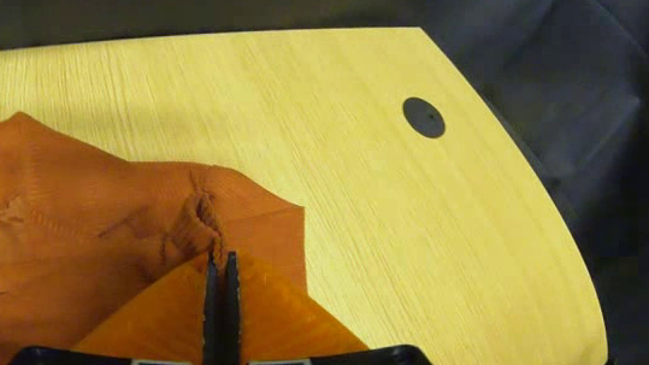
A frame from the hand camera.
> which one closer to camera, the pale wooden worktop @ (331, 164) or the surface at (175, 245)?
the surface at (175, 245)
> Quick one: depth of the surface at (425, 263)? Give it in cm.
29 cm
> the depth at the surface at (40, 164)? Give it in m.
0.19 m
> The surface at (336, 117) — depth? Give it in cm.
32 cm
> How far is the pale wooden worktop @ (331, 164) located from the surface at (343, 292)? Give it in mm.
108 mm
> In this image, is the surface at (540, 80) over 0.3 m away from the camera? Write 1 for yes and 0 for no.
1
